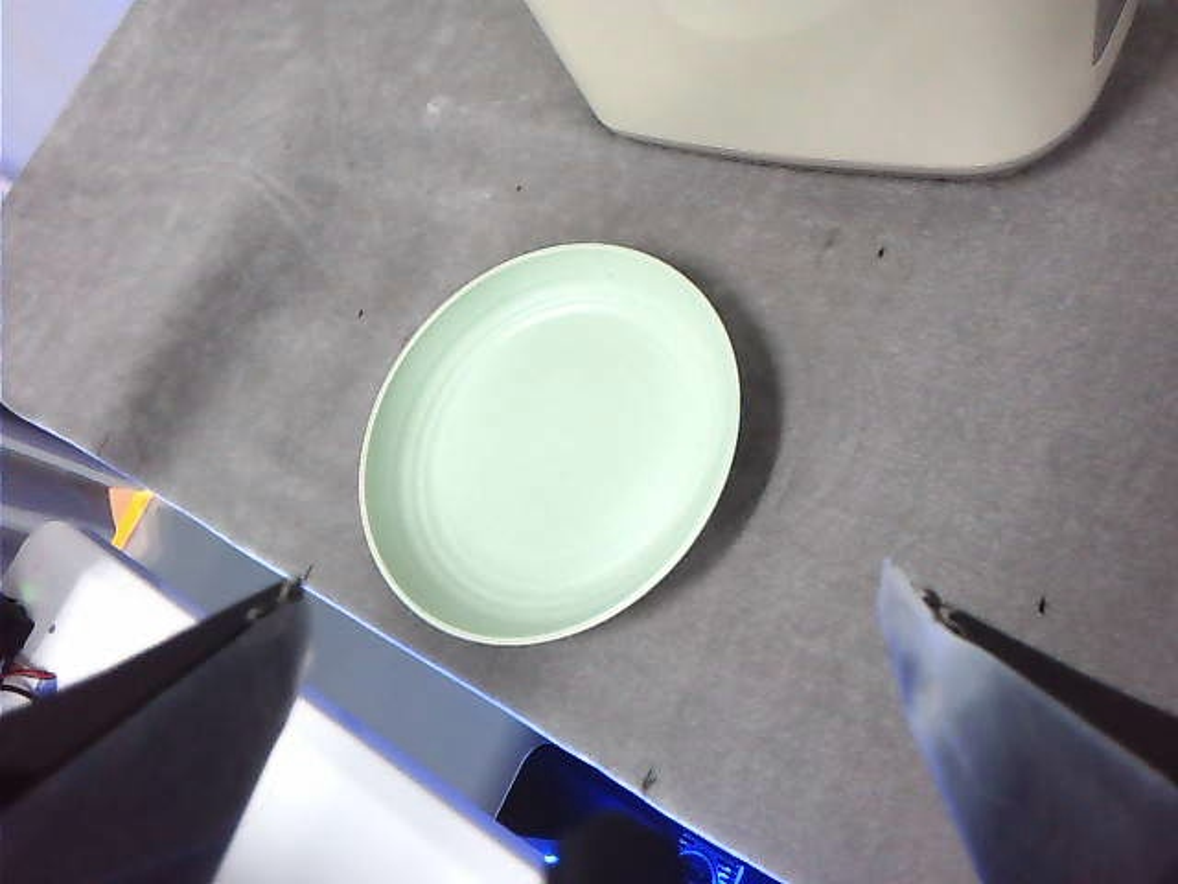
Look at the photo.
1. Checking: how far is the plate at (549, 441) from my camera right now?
The plate at (549, 441) sits about 40.6 centimetres away.
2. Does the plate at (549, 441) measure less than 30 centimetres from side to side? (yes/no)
Yes
